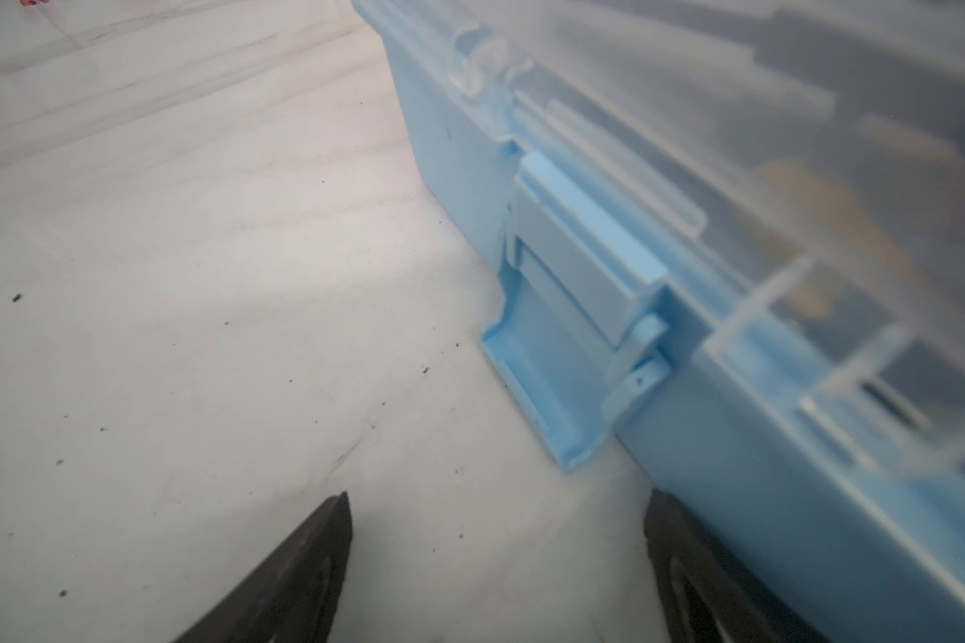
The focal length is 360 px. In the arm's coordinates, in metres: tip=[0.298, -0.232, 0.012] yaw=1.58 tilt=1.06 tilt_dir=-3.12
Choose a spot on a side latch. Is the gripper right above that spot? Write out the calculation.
Side latch: pixel (580, 279)
Where the gripper would land: (497, 524)
Gap right in the image ≈ 0.016 m
Gap up in the image ≈ 0.032 m
Image right, in the arm's axes = (cos(yaw), sin(yaw)) = (cos(1.58), sin(1.58)) = (-0.009, 1.000)
Image up, in the arm's axes = (-sin(yaw), cos(yaw)) = (-1.000, -0.009)
Move = gap right * image right + gap up * image up = 0.016 * (-0.009, 1.000) + 0.032 * (-1.000, -0.009) = (-0.032, 0.016) m
Goal = tip + move = (0.298, -0.232) + (-0.032, 0.016) = (0.266, -0.216) m
Distance to move = sqrt((-0.032)^2 + 0.016^2) = 0.036 m
Lined up (within 0.02 m)? 0.036 >= 0.02, so no
